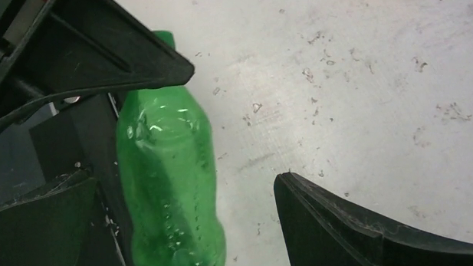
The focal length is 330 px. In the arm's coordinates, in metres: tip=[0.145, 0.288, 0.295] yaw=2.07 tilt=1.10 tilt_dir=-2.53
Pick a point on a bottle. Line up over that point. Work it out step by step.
Bottle: at (165, 149)
Going straight down, the gripper lands at: (200, 183)
Offset right in the picture ≈ -0.016 m
Offset up in the picture ≈ 0.017 m
Picture right, in the arm's axes = (cos(yaw), sin(yaw)) = (cos(2.07), sin(2.07)) = (-0.479, 0.878)
Picture up, in the arm's axes = (-sin(yaw), cos(yaw)) = (-0.878, -0.479)
Move = offset right * picture right + offset up * picture up = -0.016 * (-0.479, 0.878) + 0.017 * (-0.878, -0.479) = (-0.007, -0.022) m
Target = tip + move = (0.145, 0.288) + (-0.007, -0.022) = (0.138, 0.266) m
Length of the move = sqrt((-0.007)^2 + (-0.022)^2) = 0.023 m
Lined up before moving (within 0.02 m)? 0.023 >= 0.02, so no
